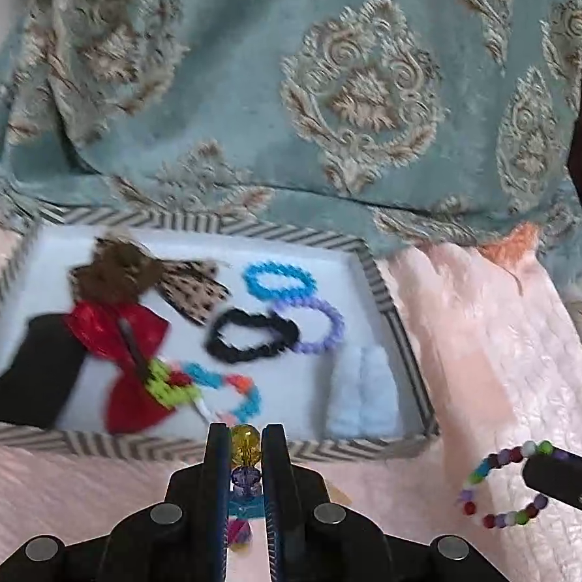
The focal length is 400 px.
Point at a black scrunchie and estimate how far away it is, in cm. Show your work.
Location: (282, 329)
Endpoints: (208, 332), (294, 344)
Apparent span = sqrt((294 - 208)**2 + (344 - 332)**2) = 87 px
Physical span ~ 6.8 cm
Depth = focal length * physical span / apparent span = 400 * 6.8 / 87 = 31.3 cm
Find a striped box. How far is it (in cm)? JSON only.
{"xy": [137, 446], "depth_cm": 22.4}
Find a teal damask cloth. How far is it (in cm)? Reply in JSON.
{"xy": [380, 81], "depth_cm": 38.7}
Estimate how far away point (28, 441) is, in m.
0.22
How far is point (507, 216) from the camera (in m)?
0.51
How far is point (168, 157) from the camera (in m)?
0.42
